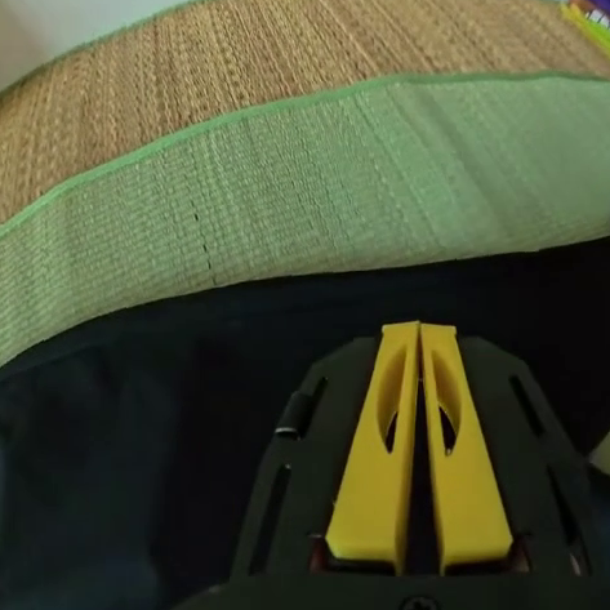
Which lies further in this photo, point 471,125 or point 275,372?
point 471,125

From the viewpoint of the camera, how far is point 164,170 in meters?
0.296

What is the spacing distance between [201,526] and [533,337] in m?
0.253

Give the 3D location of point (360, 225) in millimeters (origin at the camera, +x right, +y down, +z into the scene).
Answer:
(40, -60, 268)

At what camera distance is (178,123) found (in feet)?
1.045

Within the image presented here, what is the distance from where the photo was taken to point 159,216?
28.0 centimetres

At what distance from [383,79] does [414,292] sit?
0.240 meters

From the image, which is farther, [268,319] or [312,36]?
[312,36]

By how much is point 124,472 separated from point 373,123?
32.9 cm

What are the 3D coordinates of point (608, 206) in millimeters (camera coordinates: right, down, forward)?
(295, -111, 270)

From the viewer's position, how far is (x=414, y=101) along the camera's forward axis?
0.315 metres

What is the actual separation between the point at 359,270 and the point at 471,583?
224 mm

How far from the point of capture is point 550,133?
0.306 m

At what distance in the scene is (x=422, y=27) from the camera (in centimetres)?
37.5

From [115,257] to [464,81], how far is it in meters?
0.378

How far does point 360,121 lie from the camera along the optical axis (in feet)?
1.006

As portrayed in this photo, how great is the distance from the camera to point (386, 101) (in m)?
0.315

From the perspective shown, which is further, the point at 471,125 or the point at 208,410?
the point at 471,125

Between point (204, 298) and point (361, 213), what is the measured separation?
12.9cm

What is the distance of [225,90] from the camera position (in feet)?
1.084

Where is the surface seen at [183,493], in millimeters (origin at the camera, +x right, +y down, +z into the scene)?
(-80, 108, 200)
